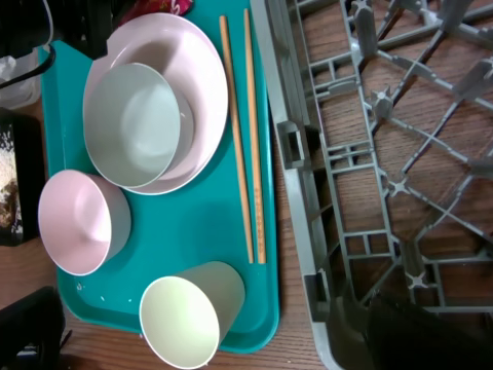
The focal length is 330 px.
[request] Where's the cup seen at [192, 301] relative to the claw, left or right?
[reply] left
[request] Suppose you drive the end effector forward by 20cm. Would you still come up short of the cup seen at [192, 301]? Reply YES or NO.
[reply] NO.
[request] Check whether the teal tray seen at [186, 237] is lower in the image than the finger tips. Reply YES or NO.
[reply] NO.
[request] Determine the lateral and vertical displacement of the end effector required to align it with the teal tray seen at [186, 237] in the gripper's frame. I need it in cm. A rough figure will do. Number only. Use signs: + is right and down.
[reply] -3, 13
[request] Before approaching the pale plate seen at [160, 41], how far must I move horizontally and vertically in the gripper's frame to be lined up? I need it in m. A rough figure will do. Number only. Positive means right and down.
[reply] -0.06, -0.06
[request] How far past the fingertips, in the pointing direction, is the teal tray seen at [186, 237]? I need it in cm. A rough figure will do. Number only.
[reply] 23
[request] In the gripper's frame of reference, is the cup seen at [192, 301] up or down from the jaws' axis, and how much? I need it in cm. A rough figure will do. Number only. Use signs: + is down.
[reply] 14
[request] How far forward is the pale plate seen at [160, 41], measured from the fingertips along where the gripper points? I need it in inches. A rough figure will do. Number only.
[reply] 12
